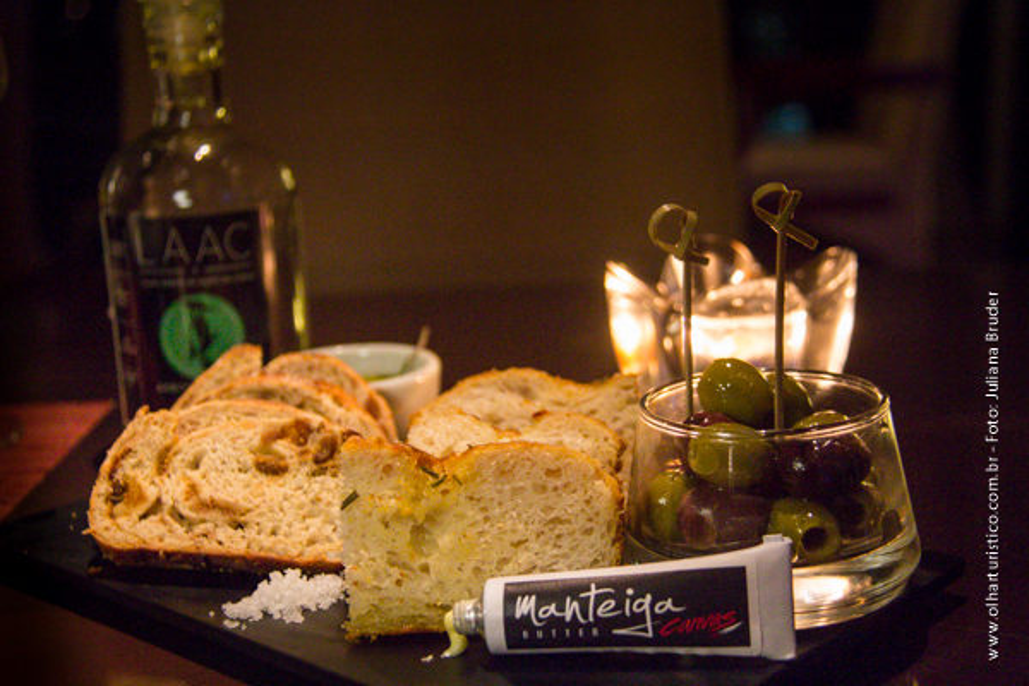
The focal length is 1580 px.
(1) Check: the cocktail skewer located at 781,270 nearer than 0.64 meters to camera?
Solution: yes
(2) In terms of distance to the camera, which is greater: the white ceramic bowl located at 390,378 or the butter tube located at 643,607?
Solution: the white ceramic bowl
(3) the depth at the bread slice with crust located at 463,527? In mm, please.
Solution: 511 millimeters
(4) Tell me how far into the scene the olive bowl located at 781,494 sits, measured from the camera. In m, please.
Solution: 0.475 meters
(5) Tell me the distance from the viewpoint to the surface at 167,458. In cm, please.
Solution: 59.5 centimeters
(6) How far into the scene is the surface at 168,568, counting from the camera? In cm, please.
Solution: 56.7 centimeters
